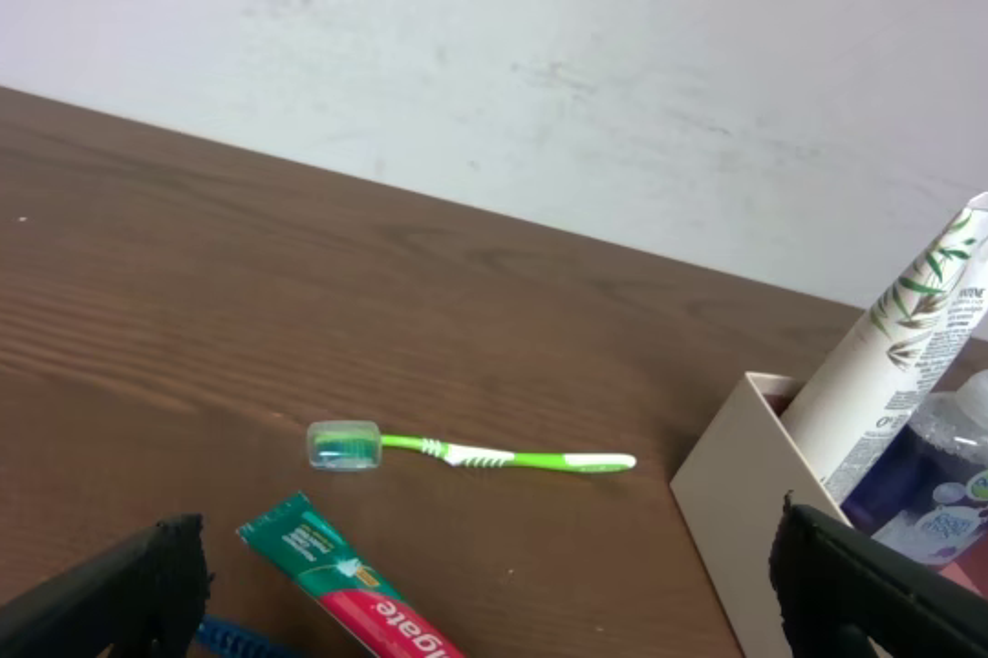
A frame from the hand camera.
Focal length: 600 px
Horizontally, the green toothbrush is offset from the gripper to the left.
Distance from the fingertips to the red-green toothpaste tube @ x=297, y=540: 187 mm.
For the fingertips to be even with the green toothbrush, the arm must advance 179 mm.
